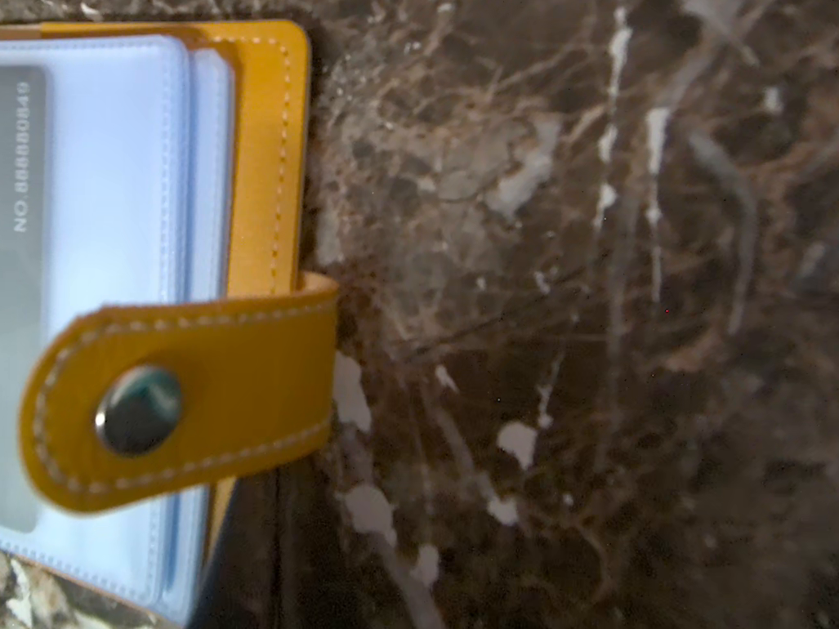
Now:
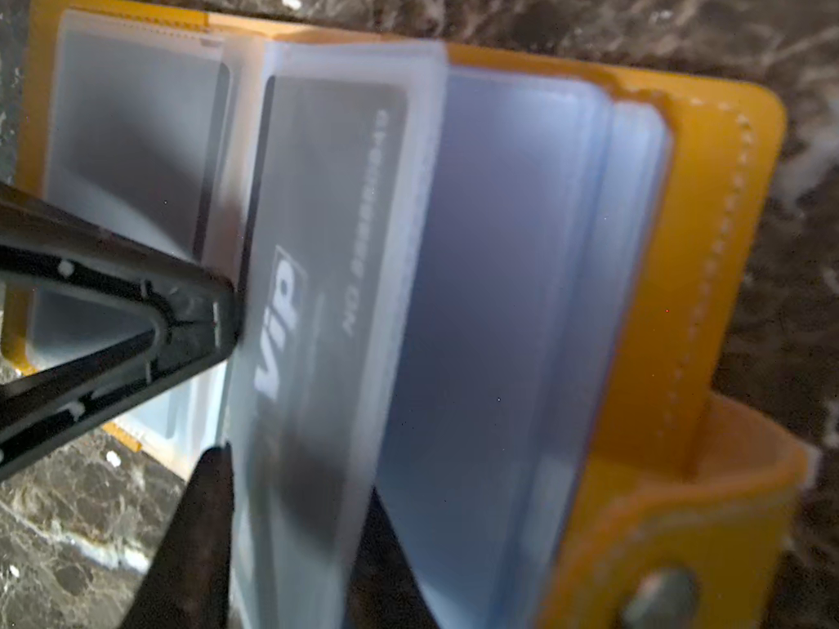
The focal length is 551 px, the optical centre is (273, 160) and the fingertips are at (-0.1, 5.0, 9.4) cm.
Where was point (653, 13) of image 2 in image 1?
[406, 44]
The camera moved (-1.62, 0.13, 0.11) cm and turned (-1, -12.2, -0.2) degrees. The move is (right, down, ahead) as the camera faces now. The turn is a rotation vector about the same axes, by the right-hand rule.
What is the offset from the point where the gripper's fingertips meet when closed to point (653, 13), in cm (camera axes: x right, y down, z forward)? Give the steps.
Same point in image 1: (406, 44)
Lens distortion: small
Corrected for the turn = (406, 44) rotated by (1, 12.2, 0.2) degrees = (540, 25)
Disparity in x = 540 - 653 = -113 px
Pixels from centre = 540 - 273 = 267 px
Depth = (focal length * move right - pixels from centre * move ahead) / disparity = (551 * (-1.62) - 267 * 0.11) / (-113) = (-892.62 - 29.37) / (-113) = -921.99 / (-113) = 8.2 cm
Right of the camera = (x - centre x) * depth / focal length = (653 - 273) * 8.2 / 551 = 5.7 cm
Down from the camera = (y - centre y) * depth / focal length = (13 - 160) * 8.2 / 551 = -2.2 cm
From the fingertips = (right, down, depth) - fingertips = (5.7, -2.2, 8.2) - (-0.1, 5.0, 9.4) = (5.8, -7.2, -1.2) cm
If I closed now, would that point be between the fingertips? no
